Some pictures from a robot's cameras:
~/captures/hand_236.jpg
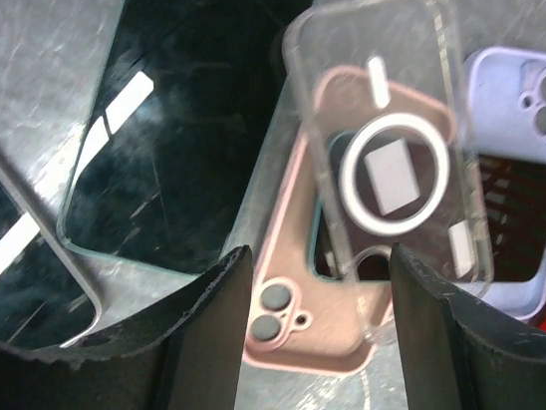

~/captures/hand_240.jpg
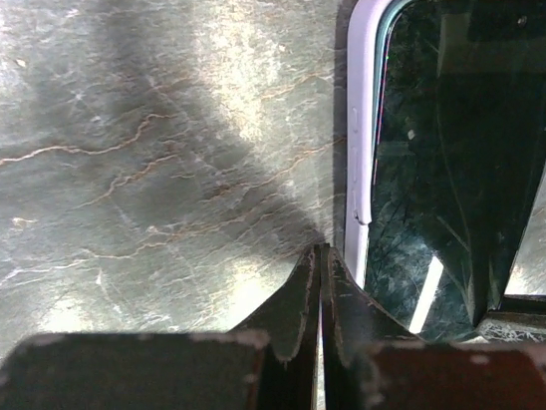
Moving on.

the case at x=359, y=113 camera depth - 4.7 inches
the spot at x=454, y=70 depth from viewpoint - 4.7 inches
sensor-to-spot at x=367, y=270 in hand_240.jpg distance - 6.0 inches
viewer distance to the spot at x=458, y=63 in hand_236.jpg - 8.2 inches
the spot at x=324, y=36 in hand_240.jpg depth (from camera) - 4.5 inches
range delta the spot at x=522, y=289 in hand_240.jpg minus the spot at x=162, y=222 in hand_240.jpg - 3.6 inches
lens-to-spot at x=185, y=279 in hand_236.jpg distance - 8.3 inches
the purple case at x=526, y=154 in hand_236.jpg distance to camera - 8.9 inches
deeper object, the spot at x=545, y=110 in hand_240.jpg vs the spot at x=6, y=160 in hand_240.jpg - the spot at x=545, y=110 in hand_240.jpg
